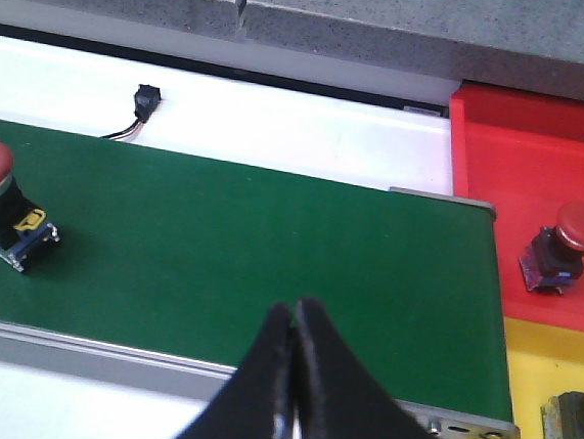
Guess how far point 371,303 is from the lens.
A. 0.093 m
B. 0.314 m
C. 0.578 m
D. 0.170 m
B.
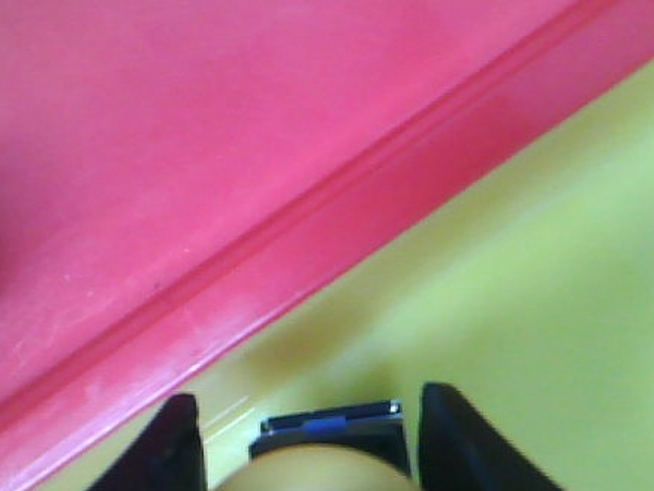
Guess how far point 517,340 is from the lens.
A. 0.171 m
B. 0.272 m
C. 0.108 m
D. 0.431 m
A.
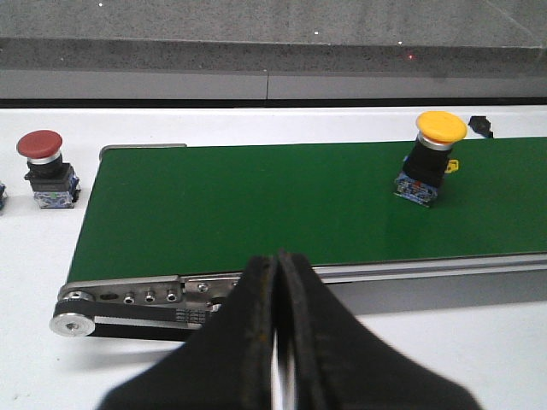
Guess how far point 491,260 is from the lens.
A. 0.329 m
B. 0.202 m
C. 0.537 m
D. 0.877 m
A.
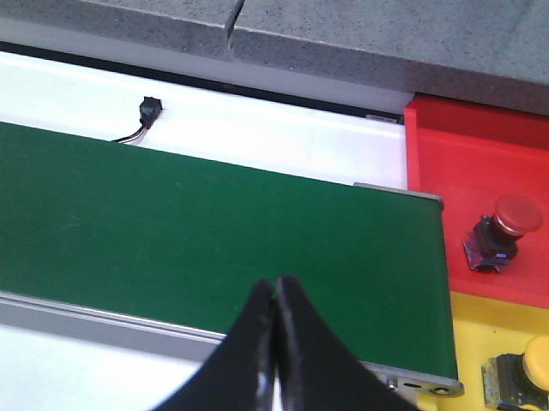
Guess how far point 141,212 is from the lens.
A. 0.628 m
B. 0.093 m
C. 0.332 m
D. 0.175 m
C.
